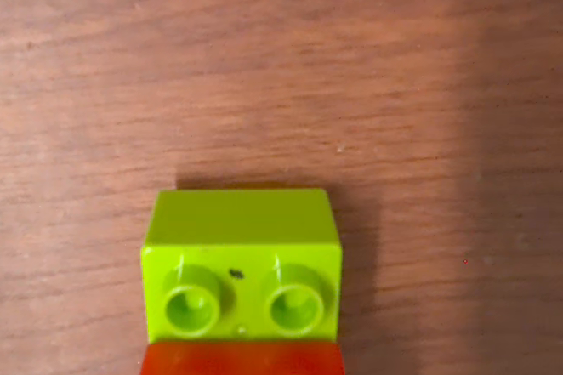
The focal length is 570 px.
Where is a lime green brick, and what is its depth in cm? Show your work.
Location: (240, 252)
Edge pixels: (142, 265), (340, 264)
Size in pixels = sqrt((340 - 142)**2 + (265 - 264)**2) = 198 px
Actual size ~ 3.1 cm
Depth = focal length * actual size / size in pixels = 570 * 3.1 / 198 = 8.9 cm
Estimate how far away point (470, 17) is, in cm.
10.5
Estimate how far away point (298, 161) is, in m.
0.11
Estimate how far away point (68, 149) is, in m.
0.11
